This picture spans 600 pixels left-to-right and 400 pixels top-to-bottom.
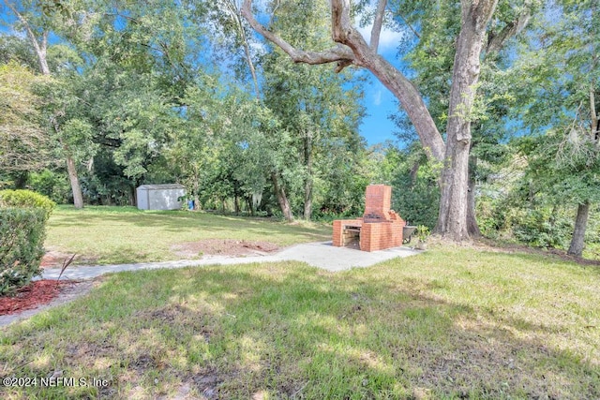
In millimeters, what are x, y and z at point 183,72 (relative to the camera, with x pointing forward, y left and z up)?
(14727, 6001, 6555)

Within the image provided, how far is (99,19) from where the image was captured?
42.6 ft

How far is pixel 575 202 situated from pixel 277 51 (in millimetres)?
13217

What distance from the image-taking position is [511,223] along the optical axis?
11.8 metres

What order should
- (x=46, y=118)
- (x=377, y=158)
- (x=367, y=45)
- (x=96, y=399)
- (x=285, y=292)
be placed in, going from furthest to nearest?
(x=377, y=158), (x=46, y=118), (x=367, y=45), (x=285, y=292), (x=96, y=399)

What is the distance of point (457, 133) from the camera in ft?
25.1

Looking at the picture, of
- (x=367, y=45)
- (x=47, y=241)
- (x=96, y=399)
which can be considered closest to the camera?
(x=96, y=399)

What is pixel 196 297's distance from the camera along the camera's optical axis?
3264 mm

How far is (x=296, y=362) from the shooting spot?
2094mm

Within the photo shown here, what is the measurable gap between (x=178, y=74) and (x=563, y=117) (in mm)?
15635

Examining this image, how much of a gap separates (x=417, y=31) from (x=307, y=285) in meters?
12.4

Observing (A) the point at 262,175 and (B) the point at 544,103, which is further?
(A) the point at 262,175

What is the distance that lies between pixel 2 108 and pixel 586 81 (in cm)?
1776

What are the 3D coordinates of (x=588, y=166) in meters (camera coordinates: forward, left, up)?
(7.06, -7.11, 0.83)

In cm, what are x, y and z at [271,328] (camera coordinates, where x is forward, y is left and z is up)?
(257, 26, -115)

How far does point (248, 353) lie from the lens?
2.18 m

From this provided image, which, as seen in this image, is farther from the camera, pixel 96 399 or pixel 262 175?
pixel 262 175

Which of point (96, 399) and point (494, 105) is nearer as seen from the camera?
point (96, 399)

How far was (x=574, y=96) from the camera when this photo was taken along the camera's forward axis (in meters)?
7.14

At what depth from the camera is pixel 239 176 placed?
16.0 meters

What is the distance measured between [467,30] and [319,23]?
8689mm

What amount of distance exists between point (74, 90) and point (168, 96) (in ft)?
19.9

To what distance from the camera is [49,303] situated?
3145 millimetres
